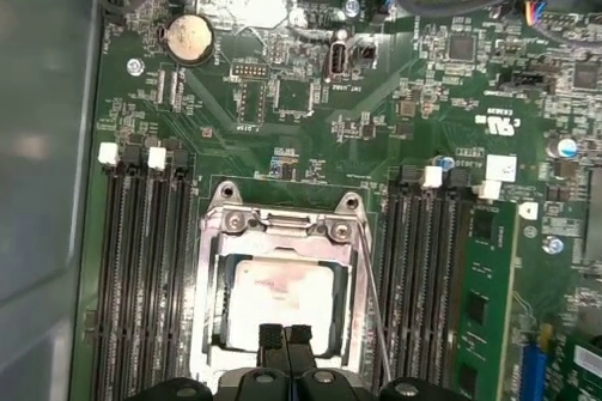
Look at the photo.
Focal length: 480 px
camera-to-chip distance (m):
0.20
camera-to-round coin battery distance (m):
0.21
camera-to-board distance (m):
0.21
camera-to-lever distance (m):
0.21
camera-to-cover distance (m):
0.21
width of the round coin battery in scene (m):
0.02
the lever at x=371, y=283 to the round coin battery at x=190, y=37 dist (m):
0.13
